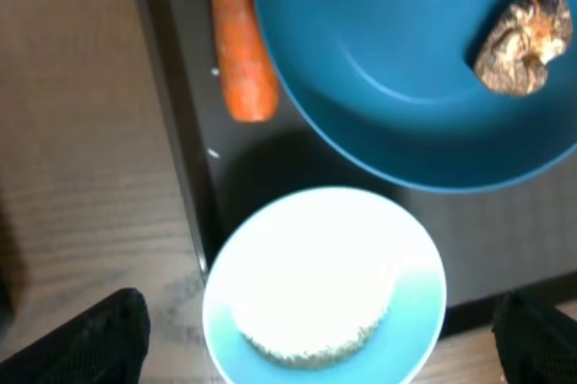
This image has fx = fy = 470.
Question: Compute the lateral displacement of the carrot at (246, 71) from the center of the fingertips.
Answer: left: 3.8 centimeters

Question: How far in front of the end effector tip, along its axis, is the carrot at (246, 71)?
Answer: 14.7 centimeters

